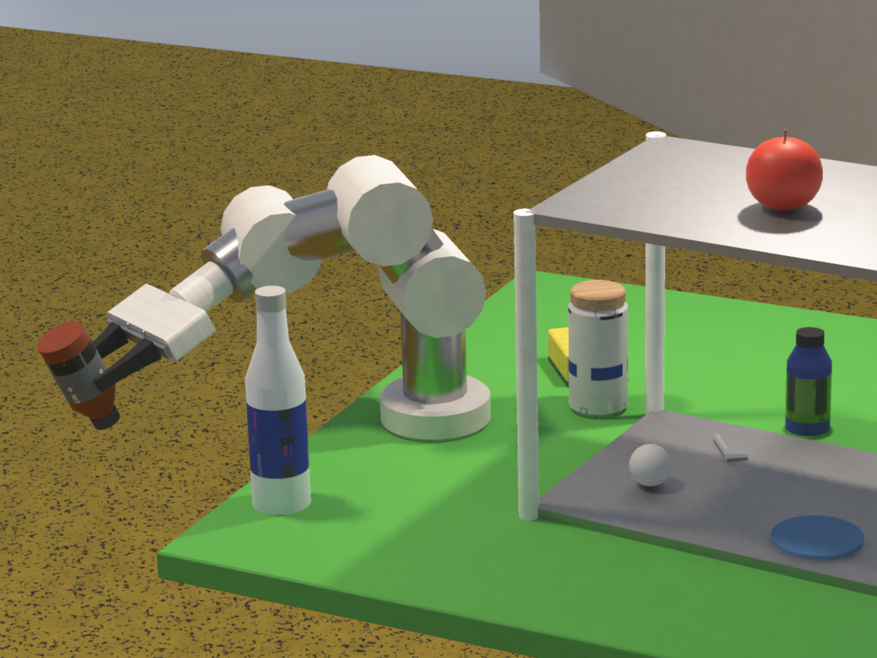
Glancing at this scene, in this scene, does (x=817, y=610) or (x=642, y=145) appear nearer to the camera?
(x=817, y=610)

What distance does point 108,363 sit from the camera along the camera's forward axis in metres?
5.46

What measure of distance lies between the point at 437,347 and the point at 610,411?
0.21 m

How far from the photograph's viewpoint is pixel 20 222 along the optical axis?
6.36 m

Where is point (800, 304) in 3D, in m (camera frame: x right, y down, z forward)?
(0.812, -0.055, 5.678)

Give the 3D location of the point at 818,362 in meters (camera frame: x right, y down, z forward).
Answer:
(0.403, 0.035, 2.688)

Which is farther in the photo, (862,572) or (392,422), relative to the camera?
(392,422)

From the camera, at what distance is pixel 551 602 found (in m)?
2.37

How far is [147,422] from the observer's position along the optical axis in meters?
5.15

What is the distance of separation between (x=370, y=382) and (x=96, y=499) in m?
0.75

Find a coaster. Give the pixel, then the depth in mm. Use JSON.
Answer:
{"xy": [817, 537], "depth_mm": 2452}

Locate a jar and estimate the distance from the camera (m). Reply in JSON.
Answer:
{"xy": [598, 349], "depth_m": 2.740}

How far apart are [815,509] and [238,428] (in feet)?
8.87

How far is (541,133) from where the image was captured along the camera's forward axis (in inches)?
273.67

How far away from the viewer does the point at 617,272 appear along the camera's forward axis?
5905 mm

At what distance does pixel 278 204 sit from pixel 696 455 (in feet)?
1.71

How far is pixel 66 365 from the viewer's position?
2.61 metres

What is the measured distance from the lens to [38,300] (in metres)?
5.83

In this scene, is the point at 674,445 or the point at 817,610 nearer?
the point at 817,610
